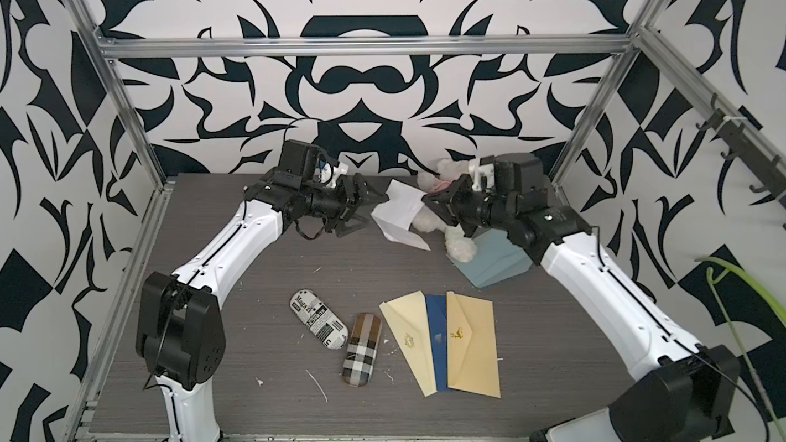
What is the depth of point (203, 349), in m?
0.494
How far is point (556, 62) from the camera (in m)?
0.990
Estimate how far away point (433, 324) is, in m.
0.940
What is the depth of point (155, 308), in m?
0.492
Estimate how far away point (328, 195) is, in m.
0.744
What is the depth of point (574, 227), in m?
0.563
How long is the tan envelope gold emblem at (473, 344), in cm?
20.6
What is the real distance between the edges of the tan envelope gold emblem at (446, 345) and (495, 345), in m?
0.114
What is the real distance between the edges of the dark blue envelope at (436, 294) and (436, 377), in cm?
18.4
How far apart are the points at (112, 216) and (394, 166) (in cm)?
76.0
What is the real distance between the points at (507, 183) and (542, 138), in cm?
66.9
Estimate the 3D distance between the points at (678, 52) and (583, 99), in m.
0.246
